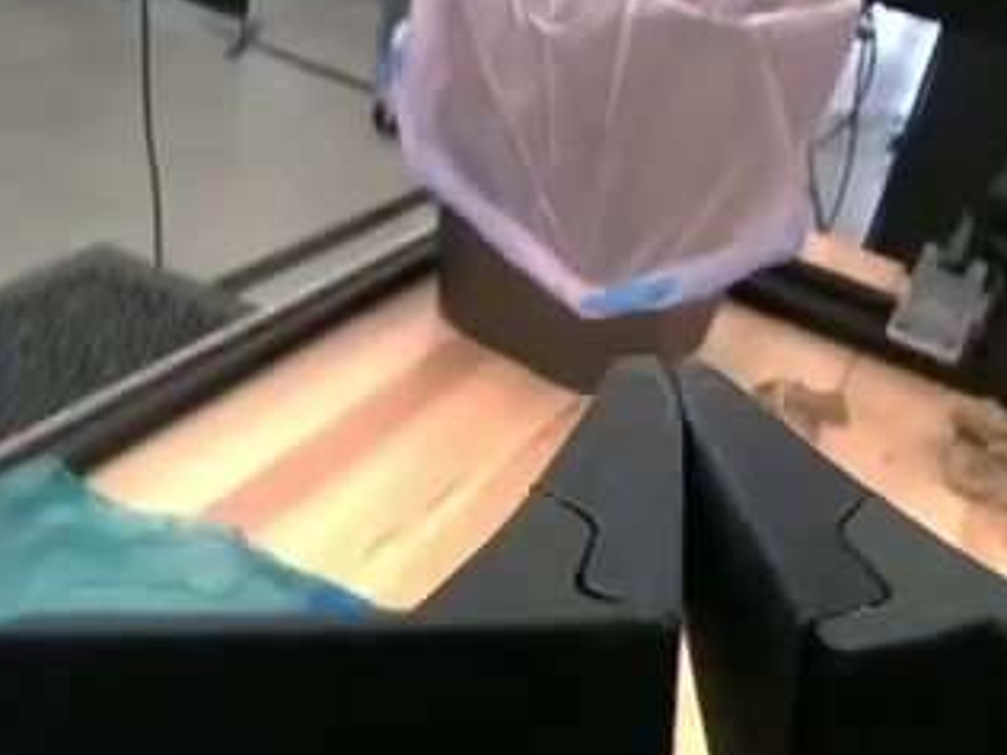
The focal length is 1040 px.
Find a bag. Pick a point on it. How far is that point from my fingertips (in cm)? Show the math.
Where the fingertips would meet: pixel (684, 420), depth ≈ 11.0 cm
Bag: pixel (619, 58), depth ≈ 50.4 cm
Ahead = object depth - fingertip depth = 50.4 - 11.0 = 39.4 cm
Right of the fingertips ≈ 0.5 cm
Down from the fingertips ≈ -10.7 cm
Total distance = √(ahead² + right² + down²) = √(39.4² + 0.5² + (-10.7)²) = 40.8 cm
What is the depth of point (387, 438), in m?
0.539
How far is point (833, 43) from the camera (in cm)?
52.7
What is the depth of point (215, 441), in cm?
50.6
